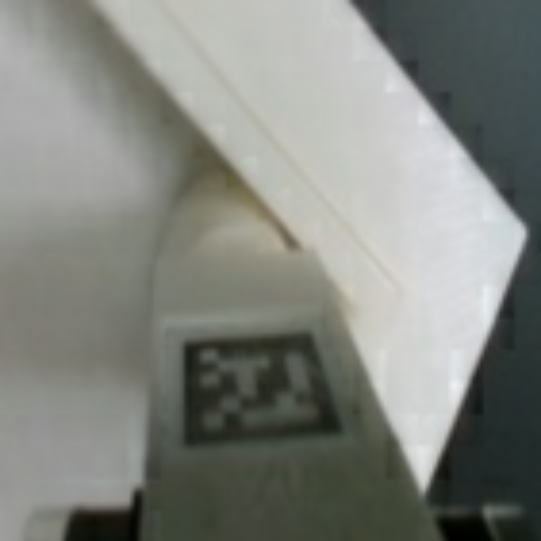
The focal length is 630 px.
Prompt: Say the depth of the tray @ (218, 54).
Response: 11.6 cm

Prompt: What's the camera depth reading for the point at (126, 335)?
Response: 14.8 cm

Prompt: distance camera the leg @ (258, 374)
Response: 8.3 cm

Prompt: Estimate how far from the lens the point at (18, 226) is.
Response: 13.9 cm

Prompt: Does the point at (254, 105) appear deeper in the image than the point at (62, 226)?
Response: nope

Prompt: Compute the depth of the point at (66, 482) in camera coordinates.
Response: 15.1 cm

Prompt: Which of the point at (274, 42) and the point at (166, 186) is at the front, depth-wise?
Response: the point at (274, 42)

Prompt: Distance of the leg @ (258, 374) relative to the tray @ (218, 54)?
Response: 4.5 cm

